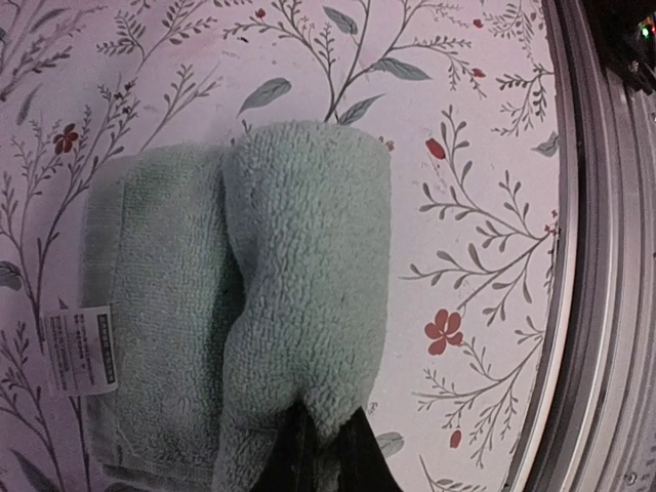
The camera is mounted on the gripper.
Of the two upright gridlines in a rule-of-thirds overlay, which one, right or left, is more distant from the white tag at (80, 364)?
Right.

To drag the green towel at (158, 261) toward the middle of the image, which side of it do you hold, right or left?
Right.

Relative to the green towel at (158, 261), is the camera's pointing error a leftward one?
No.

